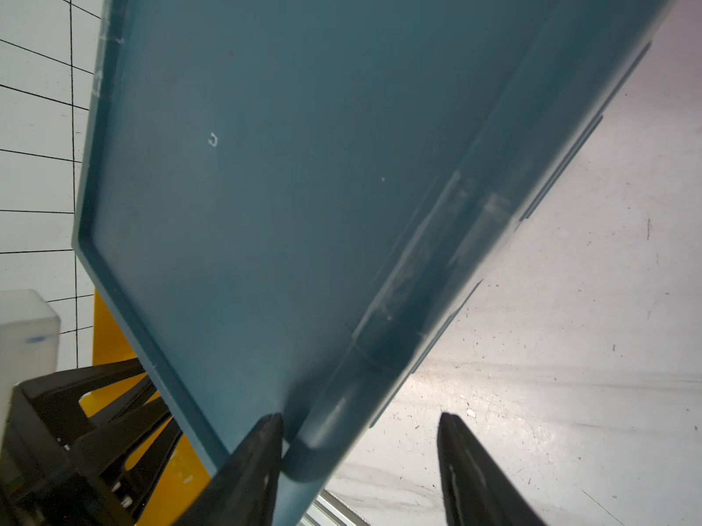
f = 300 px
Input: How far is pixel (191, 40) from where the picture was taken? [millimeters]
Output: 105 millimeters
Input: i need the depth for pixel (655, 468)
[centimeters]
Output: 20.9 centimeters
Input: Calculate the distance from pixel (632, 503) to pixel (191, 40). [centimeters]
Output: 38.3 centimeters
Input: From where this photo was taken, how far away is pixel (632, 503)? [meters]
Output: 0.217 meters
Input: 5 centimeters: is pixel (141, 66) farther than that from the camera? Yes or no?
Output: yes
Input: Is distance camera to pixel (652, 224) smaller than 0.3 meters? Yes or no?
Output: yes
